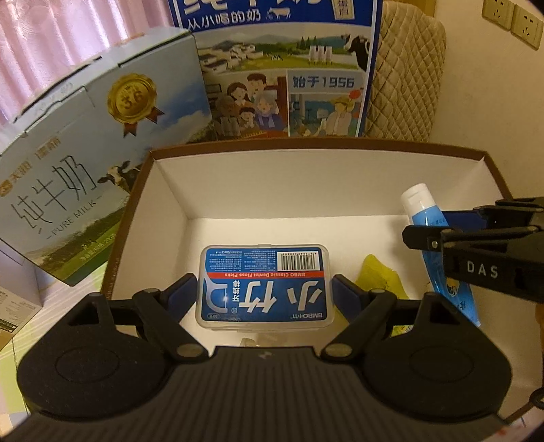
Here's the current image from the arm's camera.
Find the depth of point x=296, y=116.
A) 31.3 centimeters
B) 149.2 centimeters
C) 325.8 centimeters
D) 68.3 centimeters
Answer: A) 31.3 centimeters
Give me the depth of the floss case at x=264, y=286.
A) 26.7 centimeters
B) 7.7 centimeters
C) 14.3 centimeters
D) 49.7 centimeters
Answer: C) 14.3 centimeters
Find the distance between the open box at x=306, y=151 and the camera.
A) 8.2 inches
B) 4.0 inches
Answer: A) 8.2 inches
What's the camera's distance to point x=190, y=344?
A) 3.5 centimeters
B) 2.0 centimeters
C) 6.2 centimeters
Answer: C) 6.2 centimeters
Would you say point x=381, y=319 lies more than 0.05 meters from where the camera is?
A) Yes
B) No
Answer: A) Yes
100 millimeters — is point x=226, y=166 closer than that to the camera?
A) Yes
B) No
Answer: B) No
